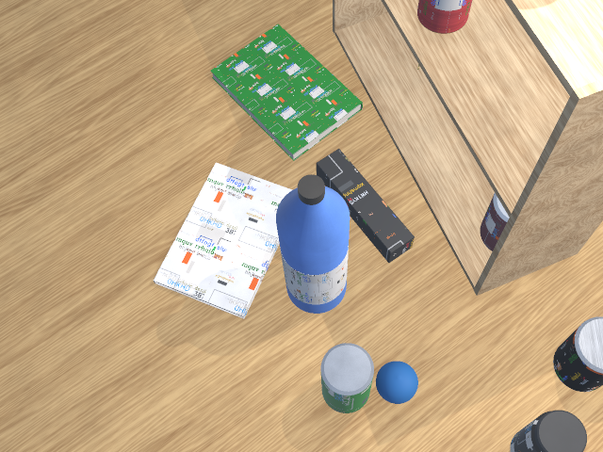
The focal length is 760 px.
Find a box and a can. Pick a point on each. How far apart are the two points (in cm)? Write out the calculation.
Box: pixel (366, 205), depth ≈ 111.3 cm
Can: pixel (347, 378), depth ≈ 92.6 cm
Offset in the image plane ≈ 22.0 cm
Depth offset = 111.3 - 92.6 = 18.7 cm
Total distance = sqrt(offset in the image plane^2 + depth offset^2) = sqrt(22.0^2 + 18.7^2) = 28.9 cm
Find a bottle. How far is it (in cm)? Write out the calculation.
Location: (314, 245)
Edge pixels: (280, 243), (348, 243)
Apparent span = 348 - 280 = 68 px
Actual span ≈ 8.2 cm
Distance from the camera = focal length * actual span / apparent span = 760 * 8.2 / 68 = 91.6 cm
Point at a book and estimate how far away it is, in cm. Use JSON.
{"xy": [286, 91], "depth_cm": 122.7}
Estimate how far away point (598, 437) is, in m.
1.004
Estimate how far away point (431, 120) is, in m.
1.207
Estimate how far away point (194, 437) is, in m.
1.023
